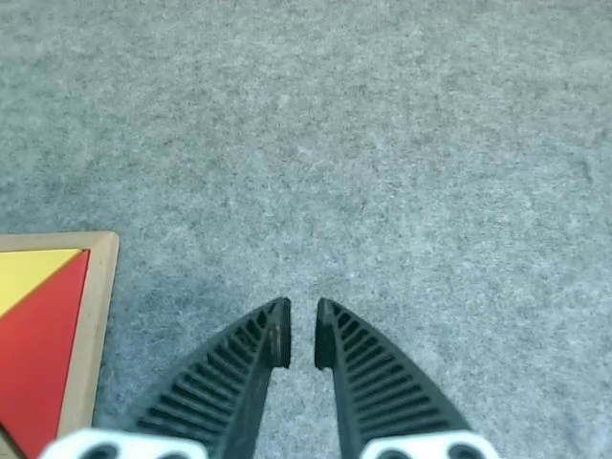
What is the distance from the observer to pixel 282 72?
26.7cm

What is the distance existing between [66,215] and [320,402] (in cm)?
15.8

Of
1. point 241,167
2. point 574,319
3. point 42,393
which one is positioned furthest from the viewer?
point 241,167

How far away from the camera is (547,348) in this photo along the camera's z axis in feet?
0.644

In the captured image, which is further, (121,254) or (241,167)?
(241,167)

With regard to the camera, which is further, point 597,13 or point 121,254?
point 597,13

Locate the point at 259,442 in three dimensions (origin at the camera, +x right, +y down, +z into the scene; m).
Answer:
(-0.024, 0.088, 0.179)

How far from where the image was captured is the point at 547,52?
0.276 metres

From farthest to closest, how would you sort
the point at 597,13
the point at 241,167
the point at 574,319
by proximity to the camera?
1. the point at 597,13
2. the point at 241,167
3. the point at 574,319

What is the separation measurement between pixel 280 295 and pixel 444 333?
0.256 feet

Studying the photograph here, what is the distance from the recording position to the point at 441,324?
0.201 meters

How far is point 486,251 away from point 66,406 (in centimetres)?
20.1

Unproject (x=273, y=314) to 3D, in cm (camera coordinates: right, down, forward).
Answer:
(-1.2, 2.3, 11.6)

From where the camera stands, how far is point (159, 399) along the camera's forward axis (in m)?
0.084

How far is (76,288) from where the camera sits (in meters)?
0.198

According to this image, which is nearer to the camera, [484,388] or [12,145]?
[484,388]

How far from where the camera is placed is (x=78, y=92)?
25.8 cm

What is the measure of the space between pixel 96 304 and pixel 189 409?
133 millimetres

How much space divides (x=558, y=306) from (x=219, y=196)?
0.176m

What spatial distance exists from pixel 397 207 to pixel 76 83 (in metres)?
0.205

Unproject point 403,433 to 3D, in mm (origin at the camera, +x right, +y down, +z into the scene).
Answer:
(16, 39, 82)

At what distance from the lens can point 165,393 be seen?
0.085 m

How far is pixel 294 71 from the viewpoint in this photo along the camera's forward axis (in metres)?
0.267
